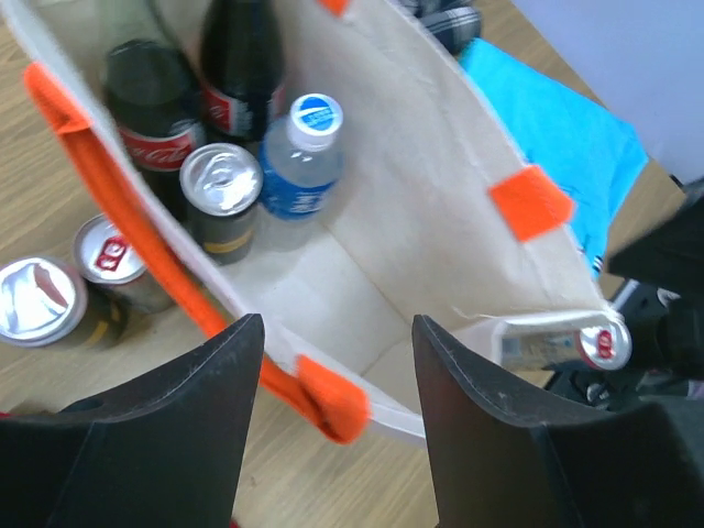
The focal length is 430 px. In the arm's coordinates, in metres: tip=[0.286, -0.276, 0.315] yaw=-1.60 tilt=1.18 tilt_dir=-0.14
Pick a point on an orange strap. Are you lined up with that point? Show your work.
Orange strap: at (321, 395)
Where the gripper would land if lowered vertically: (306, 345)
Offset right in the picture ~ 0.004 m
Offset up in the picture ~ -0.024 m
Picture right, in the arm's axes = (cos(yaw), sin(yaw)) = (cos(-1.60), sin(-1.60)) = (-0.029, -1.000)
Picture up, in the arm's axes = (-sin(yaw), cos(yaw)) = (1.000, -0.029)
Move = offset right * picture right + offset up * picture up = 0.004 * (-0.029, -1.000) + (-0.024) * (1.000, -0.029) = (-0.024, -0.003) m
New position = tip + move = (0.286, -0.276) + (-0.024, -0.003) = (0.262, -0.279) m
Distance to move = sqrt((-0.024)**2 + (-0.003)**2) = 0.024 m
Lined up (within 0.02 m)? 0.024 >= 0.02, so no
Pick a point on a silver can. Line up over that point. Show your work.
Silver can: at (108, 263)
Where the gripper would land if lowered vertically: (306, 345)
Offset right in the picture ~ -0.123 m
Offset up in the picture ~ 0.062 m
Picture right, in the arm's axes = (cos(yaw), sin(yaw)) = (cos(-1.60), sin(-1.60)) = (-0.029, -1.000)
Picture up, in the arm's axes = (-sin(yaw), cos(yaw)) = (1.000, -0.029)
Move = offset right * picture right + offset up * picture up = -0.123 * (-0.029, -1.000) + 0.062 * (1.000, -0.029) = (0.066, 0.121) m
New position = tip + move = (0.286, -0.276) + (0.066, 0.121) = (0.352, -0.155) m
Distance to move = sqrt(0.066**2 + 0.121**2) = 0.138 m
Lined up already (within 0.02 m)? 0.138 >= 0.02, so no
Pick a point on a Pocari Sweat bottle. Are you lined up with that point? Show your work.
Pocari Sweat bottle: at (299, 153)
Where the gripper would land if lowered vertically: (306, 345)
Offset right in the picture ~ -0.003 m
Offset up in the picture ~ 0.132 m
Picture right, in the arm's axes = (cos(yaw), sin(yaw)) = (cos(-1.60), sin(-1.60)) = (-0.029, -1.000)
Picture up, in the arm's axes = (-sin(yaw), cos(yaw)) = (1.000, -0.029)
Move = offset right * picture right + offset up * picture up = -0.003 * (-0.029, -1.000) + 0.132 * (1.000, -0.029) = (0.132, -0.001) m
New position = tip + move = (0.286, -0.276) + (0.132, -0.001) = (0.418, -0.277) m
Distance to move = sqrt(0.132**2 + (-0.001)**2) = 0.132 m
Lined up (within 0.02 m)? 0.132 >= 0.02, so no
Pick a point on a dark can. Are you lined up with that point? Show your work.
Dark can: at (221, 175)
Where the gripper would land if lowered vertically: (306, 345)
Offset right in the picture ~ -0.054 m
Offset up in the picture ~ 0.126 m
Picture right, in the arm's axes = (cos(yaw), sin(yaw)) = (cos(-1.60), sin(-1.60)) = (-0.029, -1.000)
Picture up, in the arm's axes = (-sin(yaw), cos(yaw)) = (1.000, -0.029)
Move = offset right * picture right + offset up * picture up = -0.054 * (-0.029, -1.000) + 0.126 * (1.000, -0.029) = (0.128, 0.050) m
New position = tip + move = (0.286, -0.276) + (0.128, 0.050) = (0.414, -0.226) m
Distance to move = sqrt(0.128**2 + 0.050**2) = 0.137 m
Lined up (within 0.02 m)? 0.137 >= 0.02, so no
